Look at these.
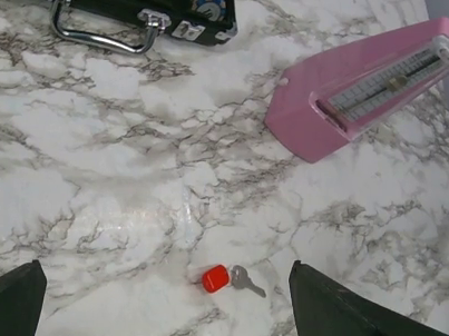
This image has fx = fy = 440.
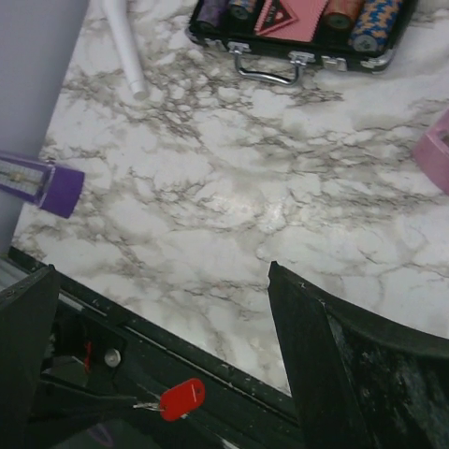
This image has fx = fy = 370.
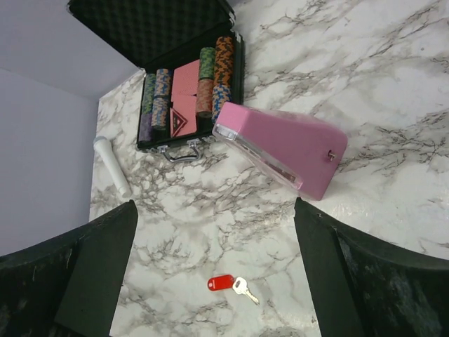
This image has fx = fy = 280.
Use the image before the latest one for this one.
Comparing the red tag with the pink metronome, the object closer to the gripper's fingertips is the red tag.
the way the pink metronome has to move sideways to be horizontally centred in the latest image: left.
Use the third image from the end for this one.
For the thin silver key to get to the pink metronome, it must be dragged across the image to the right.
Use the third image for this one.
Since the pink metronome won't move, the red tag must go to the right in the image to meet it.
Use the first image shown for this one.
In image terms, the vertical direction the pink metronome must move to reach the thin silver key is down.
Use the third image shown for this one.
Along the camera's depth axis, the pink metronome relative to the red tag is closer.
